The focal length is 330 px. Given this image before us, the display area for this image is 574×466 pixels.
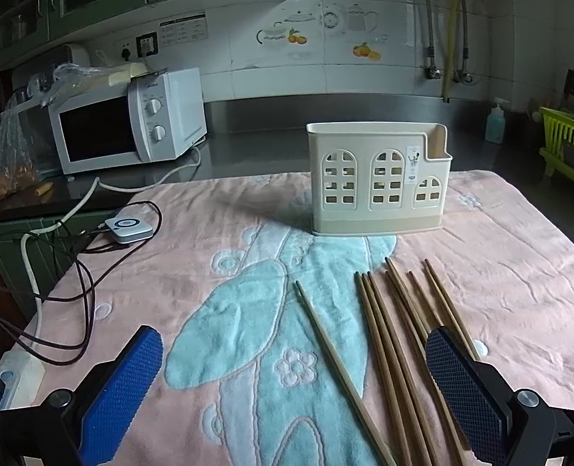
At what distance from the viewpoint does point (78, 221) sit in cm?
74.1

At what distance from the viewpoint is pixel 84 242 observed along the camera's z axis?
487 millimetres

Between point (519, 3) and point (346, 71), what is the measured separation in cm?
72.4

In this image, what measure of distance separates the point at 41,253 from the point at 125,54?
0.776 m

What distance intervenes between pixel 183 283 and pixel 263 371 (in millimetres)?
160

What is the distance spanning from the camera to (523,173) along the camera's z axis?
684 mm

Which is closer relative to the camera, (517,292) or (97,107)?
(517,292)

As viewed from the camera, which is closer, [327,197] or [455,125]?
[327,197]

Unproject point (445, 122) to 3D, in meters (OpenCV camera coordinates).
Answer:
(0.600, -0.424, 1.089)

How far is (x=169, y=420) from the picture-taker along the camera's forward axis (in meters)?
0.219

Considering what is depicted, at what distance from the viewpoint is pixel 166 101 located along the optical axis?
2.498ft

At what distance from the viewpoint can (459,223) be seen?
0.449m

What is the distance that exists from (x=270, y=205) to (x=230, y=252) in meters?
0.143

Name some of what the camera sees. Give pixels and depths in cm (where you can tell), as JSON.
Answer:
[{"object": "white microwave", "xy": [122, 125], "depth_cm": 79.4}, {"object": "pink towel", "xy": [530, 276], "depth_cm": 32.7}, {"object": "cream utensil holder", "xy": [379, 178], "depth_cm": 40.0}, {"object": "power strip", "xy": [21, 371]}]

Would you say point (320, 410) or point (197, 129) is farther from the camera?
point (197, 129)

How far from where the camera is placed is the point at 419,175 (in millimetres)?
398

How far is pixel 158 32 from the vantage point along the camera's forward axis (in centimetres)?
96.3

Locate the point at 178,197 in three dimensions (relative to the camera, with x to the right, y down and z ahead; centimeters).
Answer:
(-21.0, -7.0, 60.5)
